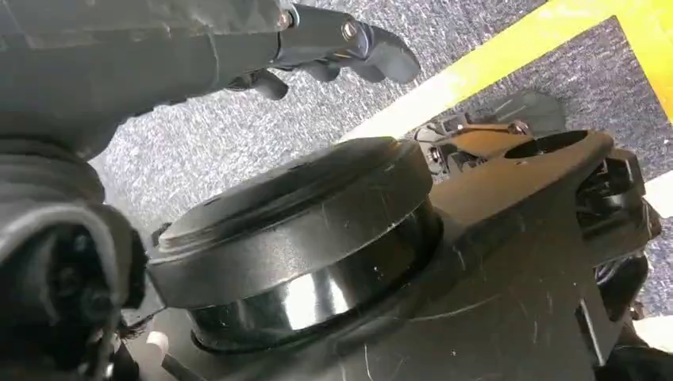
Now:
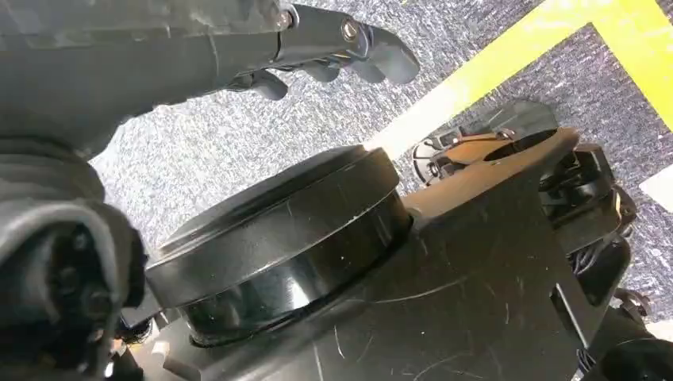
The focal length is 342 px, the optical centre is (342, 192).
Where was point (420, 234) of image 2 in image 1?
[456, 244]
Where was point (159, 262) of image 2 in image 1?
[163, 258]
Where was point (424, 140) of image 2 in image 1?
[427, 123]
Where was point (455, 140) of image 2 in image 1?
[459, 126]
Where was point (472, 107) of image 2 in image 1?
[480, 94]
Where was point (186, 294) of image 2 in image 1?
[194, 296]
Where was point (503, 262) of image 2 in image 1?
[536, 277]
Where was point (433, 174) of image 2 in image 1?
[434, 159]
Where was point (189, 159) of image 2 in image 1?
[179, 121]
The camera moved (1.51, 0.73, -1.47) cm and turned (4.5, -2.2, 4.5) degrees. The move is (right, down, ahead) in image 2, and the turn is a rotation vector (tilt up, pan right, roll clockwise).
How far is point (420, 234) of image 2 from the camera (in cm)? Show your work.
Match in image 1: (456, 244)
Lens distortion: small
Without the rotation = (456, 244) rotated by (-4.5, 2.2, -4.5) degrees = (477, 263)
Disparity in x = 477 - 420 = 57 px
Pixels from centre = 477 - 342 = 135 px
Depth = (focal length * move right - pixels from centre * move ahead) / disparity = (342 * 1.51 - 135 * (-1.47)) / 57 = (516.42 - (-198.45)) / 57 = 714.87 / 57 = 12.5 cm
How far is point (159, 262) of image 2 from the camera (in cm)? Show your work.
Match in image 1: (163, 258)
Lens distortion: small
Without the rotation = (163, 258) rotated by (-4.5, 2.2, -4.5) degrees = (183, 298)
Disparity in y = 298 - 262 = 36 px
Pixels from centre = 298 - 192 = 106 px
Depth = (focal length * move down - pixels from centre * move ahead) / disparity = (342 * 0.73 - 106 * (-1.47)) / 36 = (249.66 - (-155.82)) / 36 = 405.48 / 36 = 11.3 cm
